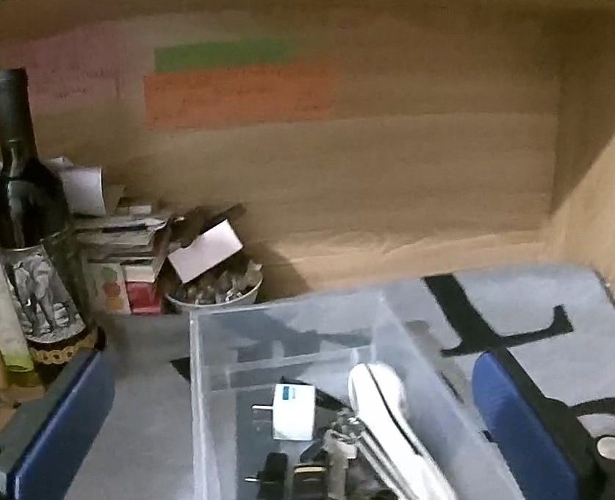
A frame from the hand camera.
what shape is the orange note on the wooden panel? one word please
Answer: rectangular
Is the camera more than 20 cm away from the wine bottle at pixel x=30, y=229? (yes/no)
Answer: Yes
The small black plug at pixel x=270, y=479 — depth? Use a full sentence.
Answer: The camera depth at the small black plug at pixel x=270, y=479 is 27.7 cm.
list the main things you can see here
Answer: bottle, papers, bowl, clear bin, plugs, cloth, paper notes
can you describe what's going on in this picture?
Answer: a clear plastic bin with a white plug, some dark plugs and a white strap-like object sits on a grey cloth with black markings, between two blue gripper fingers. behind it there's a dark bottle, a pile of papers and a bowl full of small bits. the back is a wooden panel with a few colored paper notes stuck on it.
